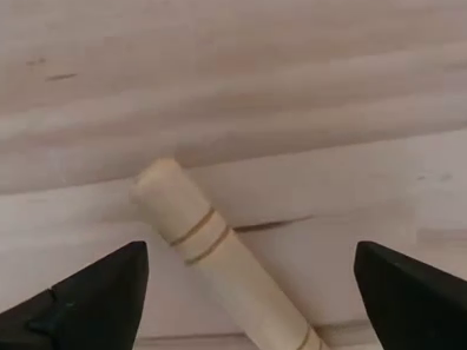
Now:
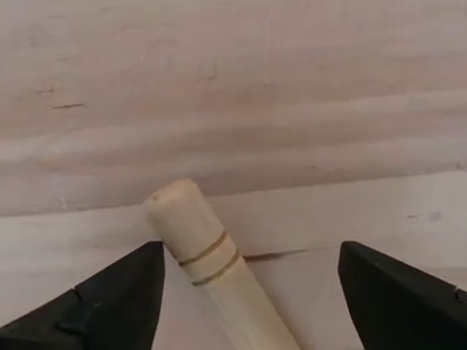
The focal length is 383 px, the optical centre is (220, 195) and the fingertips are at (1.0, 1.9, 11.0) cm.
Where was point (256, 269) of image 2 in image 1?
[253, 241]
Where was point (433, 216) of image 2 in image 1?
[442, 177]
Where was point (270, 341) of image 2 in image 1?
[271, 313]
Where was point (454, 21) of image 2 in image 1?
out of view
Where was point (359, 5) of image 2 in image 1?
out of view
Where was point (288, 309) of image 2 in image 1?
[293, 278]
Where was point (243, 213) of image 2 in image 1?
[242, 182]
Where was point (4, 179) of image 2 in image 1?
[0, 156]
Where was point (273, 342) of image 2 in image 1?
[273, 314]
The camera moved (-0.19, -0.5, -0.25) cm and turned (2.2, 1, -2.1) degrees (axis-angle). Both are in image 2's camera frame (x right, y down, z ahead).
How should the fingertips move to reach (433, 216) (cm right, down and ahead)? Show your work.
In image 1: (442, 177)
Lens distortion: small
Corrected for the turn = (442, 177) rotated by (-2.2, -1, 2.1) degrees = (433, 200)
Shift in y = 200 − 216 = -16 px
Pixels from centre = 200 − 195 = 5 px
Depth = (focal length × move down − pixels from centre × move ahead) / shift = (383 × (-0.5) − 5 × (-0.25)) / (-16) = (-191.5 − (-1.25)) / (-16) = -190.25 / (-16) = 11.9 cm
Right of the camera = (x − centre x) × depth / focal length = (433 − 220) × 11.9 / 383 = 6.6 cm
Down from the camera = (y − centre y) × depth / focal length = (216 − 195) × 11.9 / 383 = 0.7 cm
From the fingertips = (right, down, depth) − fingertips = (6.6, 0.7, 11.9) − (1.0, 1.9, 11.0) = (5.6, -1.2, 0.9) cm
Between the fingers? no
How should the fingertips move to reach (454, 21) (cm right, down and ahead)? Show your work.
In image 1: out of view, so can't triangulate
Depth ≈ 10.5 cm
Right of the camera = (x − centre x) × depth / focal length = (454 − 220) × 10.5 / 383 = 6.4 cm
Down from the camera = (y − centre y) × depth / focal length = (21 − 195) × 10.5 / 383 = -4.8 cm
From the fingertips = (right, down, depth) − fingertips = (6.4, -4.8, 10.5) − (1.0, 1.9, 11.0) = (5.4, -6.7, -0.5) cm
Between the fingers? no
